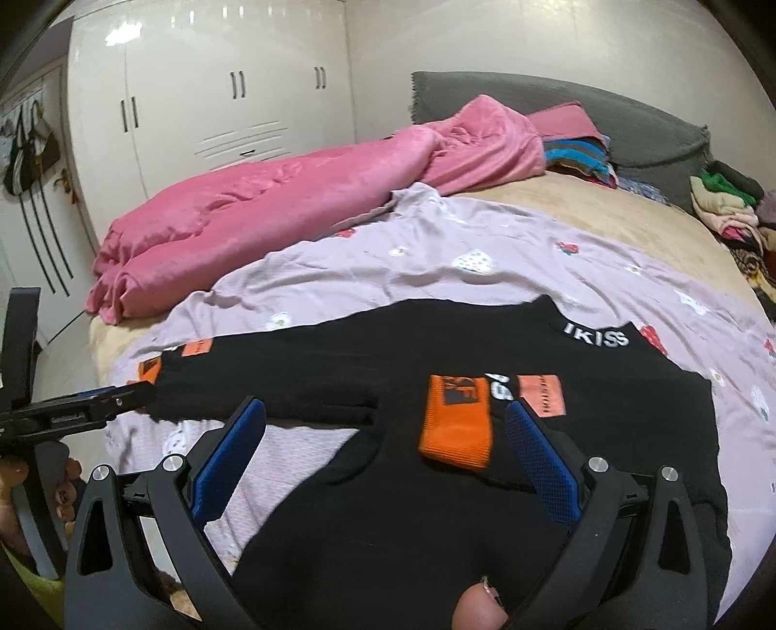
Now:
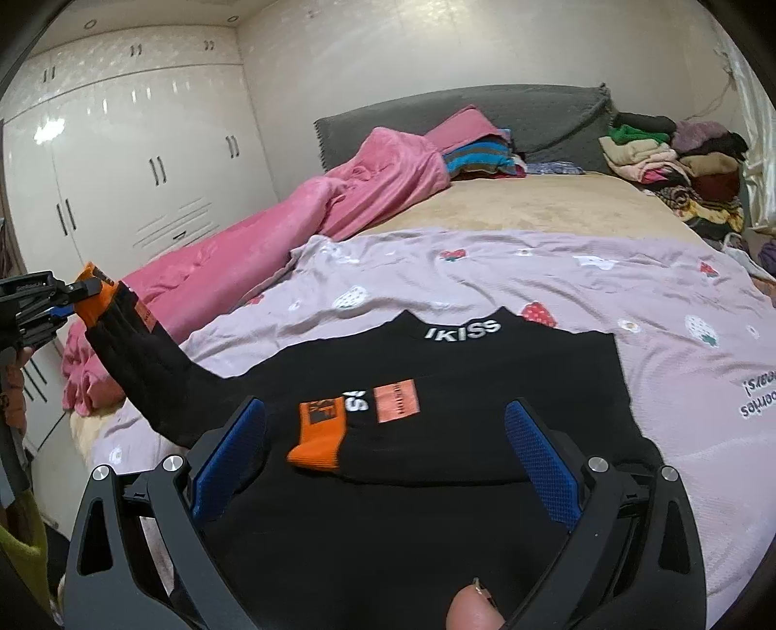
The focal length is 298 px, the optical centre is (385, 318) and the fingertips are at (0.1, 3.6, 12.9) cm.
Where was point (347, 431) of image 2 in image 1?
[491, 422]
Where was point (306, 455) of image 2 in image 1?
[447, 446]
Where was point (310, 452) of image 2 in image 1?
[452, 443]
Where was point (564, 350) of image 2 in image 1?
[675, 384]
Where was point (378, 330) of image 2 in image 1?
[515, 308]
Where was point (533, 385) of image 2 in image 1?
[652, 413]
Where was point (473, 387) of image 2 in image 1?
[610, 400]
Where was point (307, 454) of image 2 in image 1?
[448, 445]
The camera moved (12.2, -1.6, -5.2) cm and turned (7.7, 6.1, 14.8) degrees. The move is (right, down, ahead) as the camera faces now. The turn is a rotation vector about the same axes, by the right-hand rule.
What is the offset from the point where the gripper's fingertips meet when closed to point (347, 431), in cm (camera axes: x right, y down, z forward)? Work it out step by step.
In image 1: (491, 422)
Lens distortion: too large to triangulate
Estimated depth ≈ 27.2 cm
Right of the camera ≈ -3.8 cm
Down from the camera ≈ 10.9 cm
Offset = (right, down, depth) - fingertips = (-3.8, 10.9, 27.2) - (0.1, 3.6, 12.9) = (-3.9, 7.3, 14.3) cm
If I closed now, would that point be between the fingertips? no
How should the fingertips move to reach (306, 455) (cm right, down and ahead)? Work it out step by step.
In image 1: (447, 446)
Lens distortion: too large to triangulate
Estimated depth ≈ 24.2 cm
Right of the camera ≈ -7.2 cm
Down from the camera ≈ 12.4 cm
Offset = (right, down, depth) - fingertips = (-7.2, 12.4, 24.2) - (0.1, 3.6, 12.9) = (-7.3, 8.8, 11.3) cm
If I closed now, would that point be between the fingertips? no
